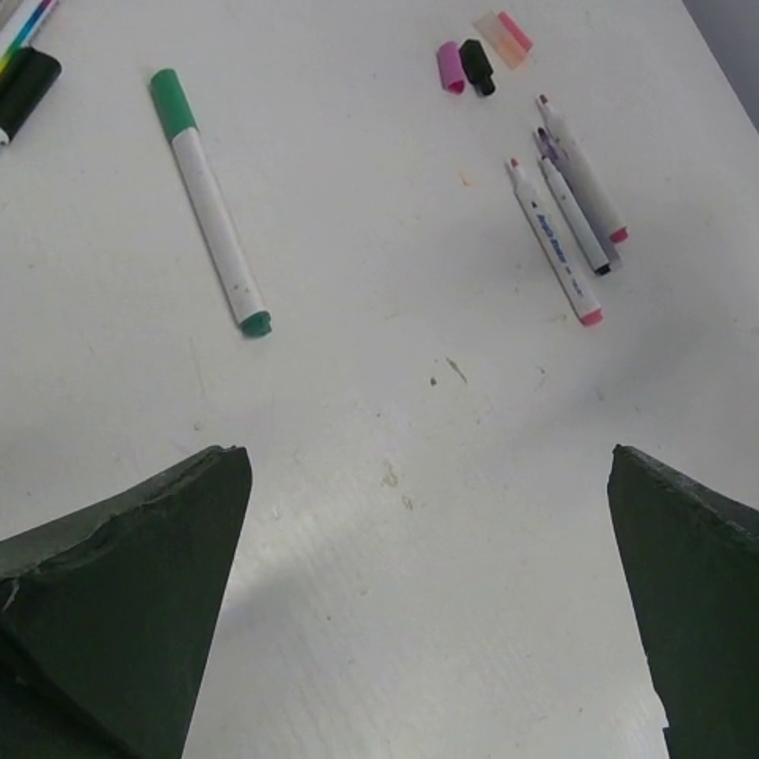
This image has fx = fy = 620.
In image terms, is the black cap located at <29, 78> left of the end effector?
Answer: yes
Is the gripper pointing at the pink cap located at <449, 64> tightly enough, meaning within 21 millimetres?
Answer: no
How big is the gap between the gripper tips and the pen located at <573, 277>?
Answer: approximately 242 millimetres
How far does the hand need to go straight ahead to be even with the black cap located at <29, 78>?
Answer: approximately 150 millimetres
